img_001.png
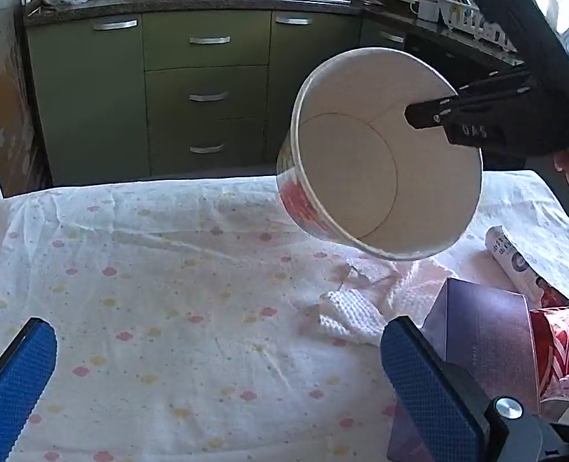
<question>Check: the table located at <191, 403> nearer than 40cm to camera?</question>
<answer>Yes</answer>
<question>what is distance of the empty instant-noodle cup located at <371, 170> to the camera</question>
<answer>29.2cm</answer>
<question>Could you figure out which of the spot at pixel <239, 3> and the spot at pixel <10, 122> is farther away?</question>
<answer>The spot at pixel <239, 3></answer>
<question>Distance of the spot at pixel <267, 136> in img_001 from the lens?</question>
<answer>159.6cm</answer>
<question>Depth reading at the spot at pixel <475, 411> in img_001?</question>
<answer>7.2cm</answer>
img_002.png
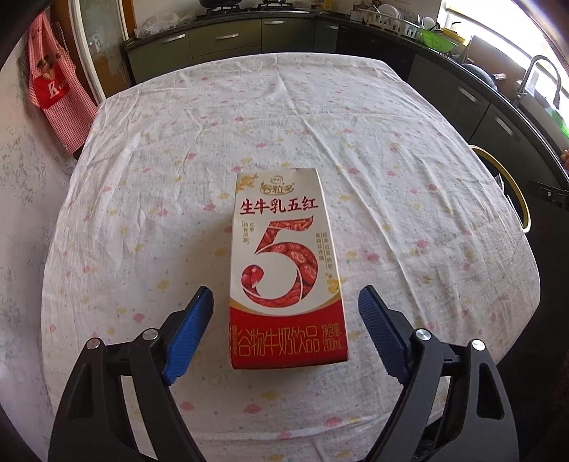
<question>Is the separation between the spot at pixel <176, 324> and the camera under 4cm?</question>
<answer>No</answer>
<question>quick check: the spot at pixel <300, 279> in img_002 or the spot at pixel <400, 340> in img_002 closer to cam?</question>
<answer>The spot at pixel <400, 340> in img_002</answer>
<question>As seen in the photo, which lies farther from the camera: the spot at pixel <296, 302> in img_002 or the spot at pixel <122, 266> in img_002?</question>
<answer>The spot at pixel <122, 266> in img_002</answer>
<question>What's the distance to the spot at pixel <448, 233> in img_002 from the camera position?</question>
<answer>15.5cm</answer>
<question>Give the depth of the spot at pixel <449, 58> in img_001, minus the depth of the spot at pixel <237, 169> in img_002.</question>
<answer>90.9cm</answer>
